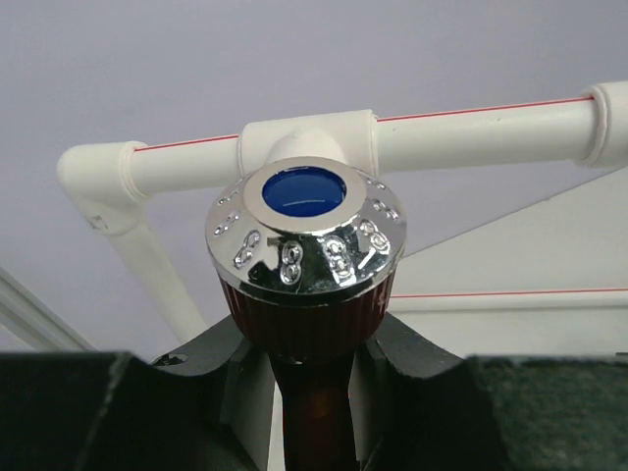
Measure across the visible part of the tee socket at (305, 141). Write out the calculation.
Physical size ≈ 6.1 cm
Opposite edges: (238, 141), (377, 141)
Size in pixels = 377 - 238 = 139 px
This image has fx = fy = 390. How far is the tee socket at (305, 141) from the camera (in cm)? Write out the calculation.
Depth = focal length · physical size / size in pixels = 390 · 6.1 / 139 = 17.1 cm
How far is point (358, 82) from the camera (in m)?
0.420
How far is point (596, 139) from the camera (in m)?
0.145
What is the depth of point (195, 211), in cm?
45.0
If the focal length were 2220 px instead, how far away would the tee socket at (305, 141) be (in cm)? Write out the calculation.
Depth = focal length · physical size / size in pixels = 2220 · 6.1 / 139 = 97.4 cm
